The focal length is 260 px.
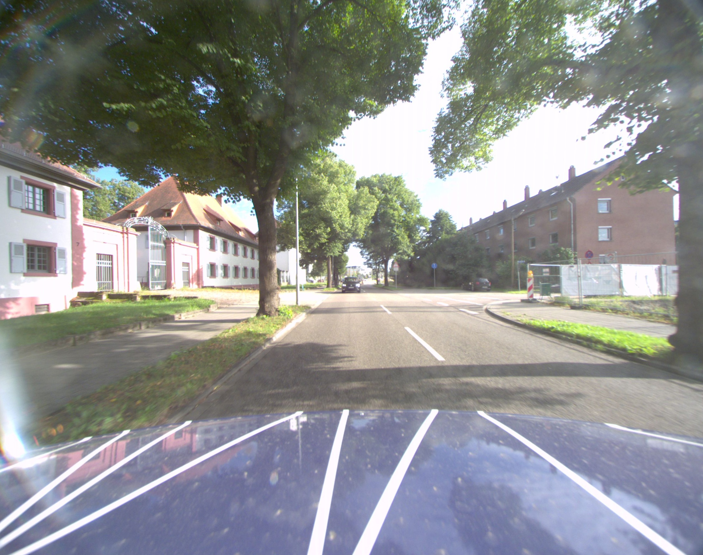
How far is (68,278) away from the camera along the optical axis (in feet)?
45.0

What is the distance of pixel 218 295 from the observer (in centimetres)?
1931

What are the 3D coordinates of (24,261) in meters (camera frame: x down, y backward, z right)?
(-0.76, -11.82, -15.07)

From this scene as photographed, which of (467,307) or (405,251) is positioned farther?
(405,251)

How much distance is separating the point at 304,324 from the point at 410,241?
38.3 m

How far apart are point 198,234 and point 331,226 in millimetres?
13862

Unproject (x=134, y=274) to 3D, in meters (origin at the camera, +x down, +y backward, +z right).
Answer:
(-0.24, -18.14, -15.24)

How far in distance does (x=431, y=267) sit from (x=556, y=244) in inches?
506

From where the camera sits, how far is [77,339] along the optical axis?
19.5ft

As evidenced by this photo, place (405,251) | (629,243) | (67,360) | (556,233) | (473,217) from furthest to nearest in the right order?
(473,217) > (405,251) > (556,233) > (629,243) > (67,360)

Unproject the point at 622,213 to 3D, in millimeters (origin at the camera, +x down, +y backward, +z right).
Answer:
(-6224, -26203, 26440)

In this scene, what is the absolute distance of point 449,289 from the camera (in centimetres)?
2997

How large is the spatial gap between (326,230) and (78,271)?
18996mm

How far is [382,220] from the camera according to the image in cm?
4059

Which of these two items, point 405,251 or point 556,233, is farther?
point 405,251

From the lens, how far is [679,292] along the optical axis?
4372mm

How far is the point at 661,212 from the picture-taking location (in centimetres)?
2633

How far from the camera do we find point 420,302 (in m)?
16.0

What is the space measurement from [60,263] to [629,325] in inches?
944

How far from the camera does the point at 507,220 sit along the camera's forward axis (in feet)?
123

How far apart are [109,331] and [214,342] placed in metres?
3.00

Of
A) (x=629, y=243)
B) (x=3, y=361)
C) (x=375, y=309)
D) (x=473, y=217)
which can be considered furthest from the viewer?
(x=473, y=217)

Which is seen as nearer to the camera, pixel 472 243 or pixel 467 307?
pixel 467 307
